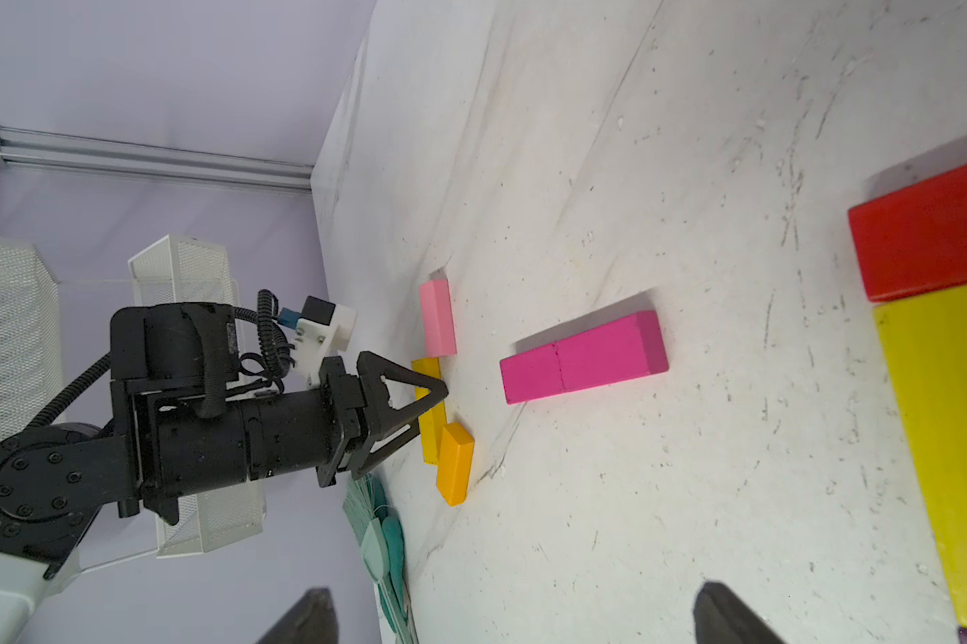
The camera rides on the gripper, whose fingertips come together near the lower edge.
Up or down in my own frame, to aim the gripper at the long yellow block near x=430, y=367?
Down.

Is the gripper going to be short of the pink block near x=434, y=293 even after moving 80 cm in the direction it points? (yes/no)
No.

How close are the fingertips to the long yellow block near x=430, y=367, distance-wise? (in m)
0.338 m.

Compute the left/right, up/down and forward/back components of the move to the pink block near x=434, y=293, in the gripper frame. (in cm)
6.7 cm left / 4.7 cm down / 30.2 cm forward.

